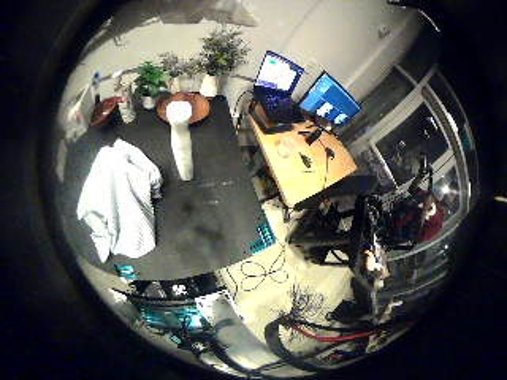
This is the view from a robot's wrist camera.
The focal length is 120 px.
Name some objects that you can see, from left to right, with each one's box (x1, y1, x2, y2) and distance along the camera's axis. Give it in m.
brown round plate: [157, 92, 209, 124], 0.514 m
white cylindrical object: [166, 101, 193, 180], 0.185 m
green potted plant: [182, 57, 203, 92], 0.437 m
white cylindrical object: [200, 74, 219, 98], 0.535 m
wooden desk: [249, 116, 356, 207], 0.618 m
teal plastic crate: [249, 220, 276, 253], 0.391 m
laptop: [254, 51, 304, 124], 0.647 m
computer monitor: [255, 51, 304, 95], 0.611 m
black office chair: [288, 176, 379, 268], 1.126 m
computer monitor: [299, 71, 360, 125], 0.940 m

